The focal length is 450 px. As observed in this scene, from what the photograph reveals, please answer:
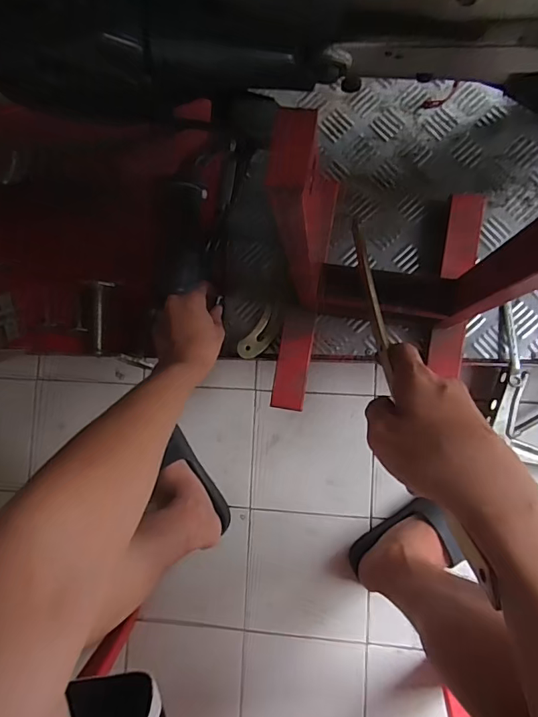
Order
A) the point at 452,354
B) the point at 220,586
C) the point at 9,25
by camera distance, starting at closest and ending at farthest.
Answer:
the point at 9,25
the point at 452,354
the point at 220,586

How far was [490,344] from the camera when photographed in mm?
559

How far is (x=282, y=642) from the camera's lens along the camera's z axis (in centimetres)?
74.0

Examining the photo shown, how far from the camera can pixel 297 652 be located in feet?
2.42

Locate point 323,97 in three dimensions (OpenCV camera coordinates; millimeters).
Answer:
(72, -344, 593)

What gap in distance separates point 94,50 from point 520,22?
0.28 m

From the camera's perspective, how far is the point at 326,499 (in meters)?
0.73

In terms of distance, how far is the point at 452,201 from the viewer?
545 millimetres

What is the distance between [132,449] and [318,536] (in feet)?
1.66

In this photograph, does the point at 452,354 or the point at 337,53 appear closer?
the point at 337,53

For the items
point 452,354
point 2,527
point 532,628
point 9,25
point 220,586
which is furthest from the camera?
point 220,586

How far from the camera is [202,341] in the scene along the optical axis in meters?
0.49

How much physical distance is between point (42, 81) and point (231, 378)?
1.676 feet

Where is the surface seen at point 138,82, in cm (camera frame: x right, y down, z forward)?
(-9.4, -19.9, 32.6)

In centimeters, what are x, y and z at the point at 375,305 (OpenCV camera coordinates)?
(8.0, -4.0, 34.0)

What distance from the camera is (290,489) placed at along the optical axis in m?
0.75

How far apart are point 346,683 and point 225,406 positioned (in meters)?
0.48

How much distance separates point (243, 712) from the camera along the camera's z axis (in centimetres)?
72.9

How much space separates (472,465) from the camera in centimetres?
22.3

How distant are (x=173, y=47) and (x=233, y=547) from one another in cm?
68.6

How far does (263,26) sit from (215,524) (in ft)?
2.06

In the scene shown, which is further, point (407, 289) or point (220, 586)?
point (220, 586)

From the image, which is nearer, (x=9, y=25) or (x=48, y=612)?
(x=48, y=612)
